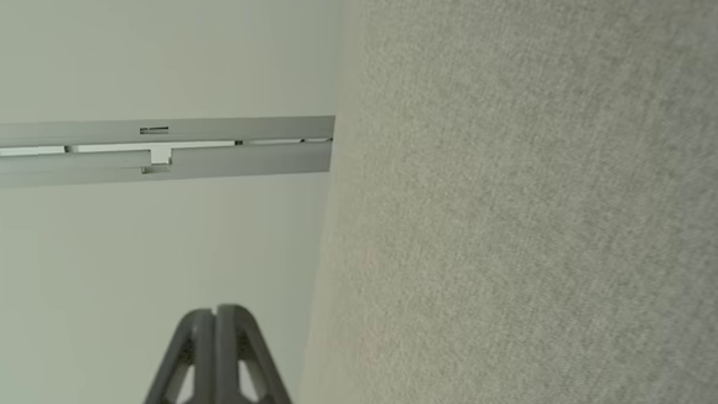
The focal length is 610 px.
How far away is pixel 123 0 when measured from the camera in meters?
0.65

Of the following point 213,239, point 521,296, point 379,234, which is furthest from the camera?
point 213,239

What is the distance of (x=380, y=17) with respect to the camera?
0.36m

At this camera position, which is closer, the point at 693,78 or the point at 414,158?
the point at 693,78

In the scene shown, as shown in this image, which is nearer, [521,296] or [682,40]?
[682,40]

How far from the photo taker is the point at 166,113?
28.42 inches

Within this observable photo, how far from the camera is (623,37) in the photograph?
7.53 inches

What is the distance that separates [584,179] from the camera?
0.20 metres

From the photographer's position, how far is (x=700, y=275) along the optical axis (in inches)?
6.63

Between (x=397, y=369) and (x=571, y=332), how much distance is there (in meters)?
0.13

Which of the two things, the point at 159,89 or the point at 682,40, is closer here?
the point at 682,40

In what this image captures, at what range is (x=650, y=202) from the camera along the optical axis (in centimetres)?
18.1

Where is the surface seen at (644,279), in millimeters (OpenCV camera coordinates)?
(73, 21, 183)

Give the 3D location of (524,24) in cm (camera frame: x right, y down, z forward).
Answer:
(5.2, -5.8, 23.1)

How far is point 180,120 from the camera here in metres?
0.73

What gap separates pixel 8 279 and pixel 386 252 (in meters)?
0.59

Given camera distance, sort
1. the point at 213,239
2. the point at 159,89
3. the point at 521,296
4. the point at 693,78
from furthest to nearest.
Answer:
1. the point at 213,239
2. the point at 159,89
3. the point at 521,296
4. the point at 693,78

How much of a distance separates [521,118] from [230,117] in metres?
0.57

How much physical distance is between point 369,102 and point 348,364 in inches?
6.32

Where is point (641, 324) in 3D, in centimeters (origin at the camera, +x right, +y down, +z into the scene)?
(7.3, 3.3, 18.3)

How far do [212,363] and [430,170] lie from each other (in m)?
0.21

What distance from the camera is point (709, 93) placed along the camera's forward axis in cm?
16.8
